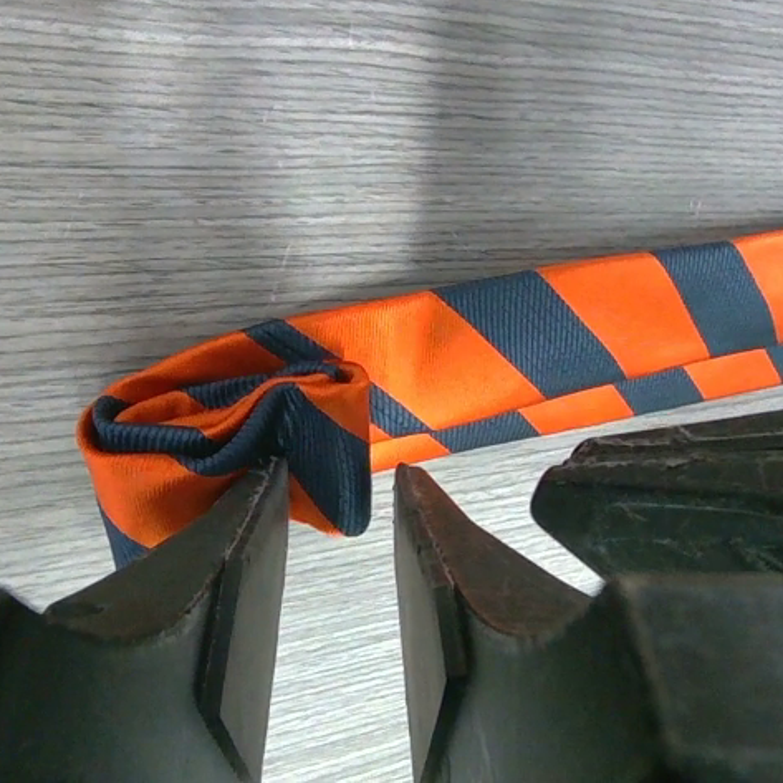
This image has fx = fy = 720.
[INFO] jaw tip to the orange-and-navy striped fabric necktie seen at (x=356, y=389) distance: 23 mm
